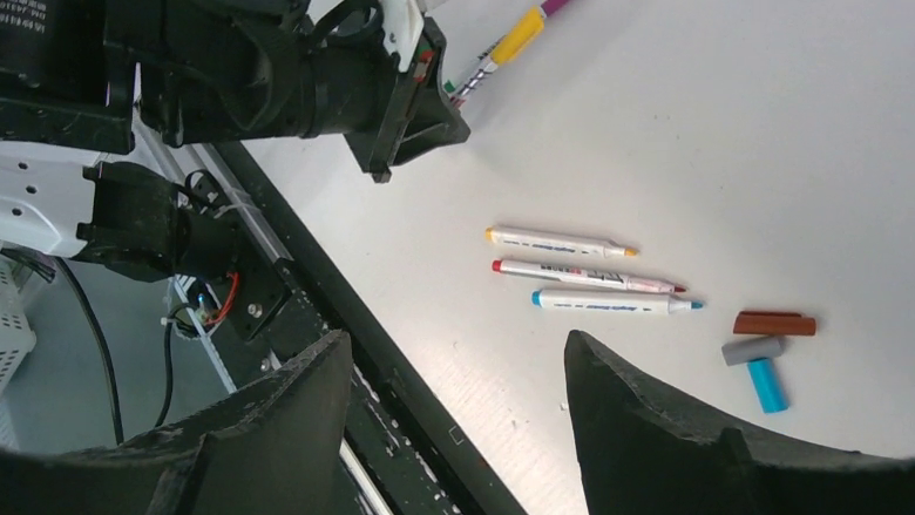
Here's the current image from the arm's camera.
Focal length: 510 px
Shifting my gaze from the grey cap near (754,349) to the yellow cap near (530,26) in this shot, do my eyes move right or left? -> left
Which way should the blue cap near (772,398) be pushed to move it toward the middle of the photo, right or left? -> left
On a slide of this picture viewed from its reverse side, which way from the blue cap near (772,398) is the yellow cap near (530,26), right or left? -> right
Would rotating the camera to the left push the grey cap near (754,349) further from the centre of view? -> yes
